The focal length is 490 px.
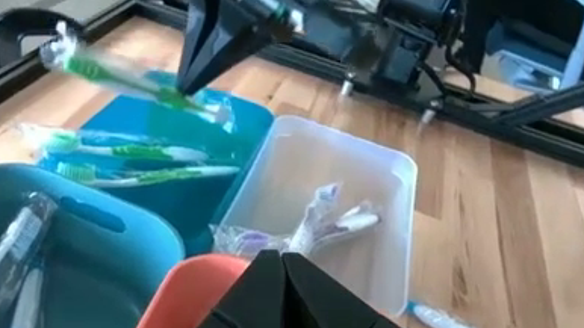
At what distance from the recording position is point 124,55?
0.584 metres

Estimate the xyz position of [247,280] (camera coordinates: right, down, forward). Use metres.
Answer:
(-0.008, 0.021, 0.088)

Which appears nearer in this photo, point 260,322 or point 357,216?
point 260,322

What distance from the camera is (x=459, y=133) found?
2.098 feet

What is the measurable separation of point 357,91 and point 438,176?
0.167 m

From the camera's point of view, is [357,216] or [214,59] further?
[357,216]

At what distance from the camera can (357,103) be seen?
637mm

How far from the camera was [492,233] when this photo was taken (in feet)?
1.629

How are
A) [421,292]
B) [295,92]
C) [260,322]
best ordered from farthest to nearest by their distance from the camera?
[295,92] > [421,292] > [260,322]

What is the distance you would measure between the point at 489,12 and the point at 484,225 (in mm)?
1730

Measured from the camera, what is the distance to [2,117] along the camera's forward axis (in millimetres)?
439

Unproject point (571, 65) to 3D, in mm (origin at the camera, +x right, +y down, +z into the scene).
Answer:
(1019, -358, 1957)

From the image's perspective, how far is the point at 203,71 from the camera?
1.052ft

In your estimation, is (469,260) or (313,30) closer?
(313,30)

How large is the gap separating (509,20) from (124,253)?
2.066m

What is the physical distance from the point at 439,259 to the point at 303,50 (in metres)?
0.362

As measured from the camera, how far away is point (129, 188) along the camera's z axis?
0.366 m

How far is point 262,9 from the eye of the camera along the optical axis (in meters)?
0.291

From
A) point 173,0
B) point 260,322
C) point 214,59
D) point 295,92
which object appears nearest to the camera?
point 260,322

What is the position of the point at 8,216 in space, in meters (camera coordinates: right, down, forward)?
(-0.184, 0.034, 0.297)

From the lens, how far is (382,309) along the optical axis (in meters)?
0.356

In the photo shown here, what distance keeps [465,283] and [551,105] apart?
1.000 feet

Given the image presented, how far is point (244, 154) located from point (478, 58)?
6.138 ft
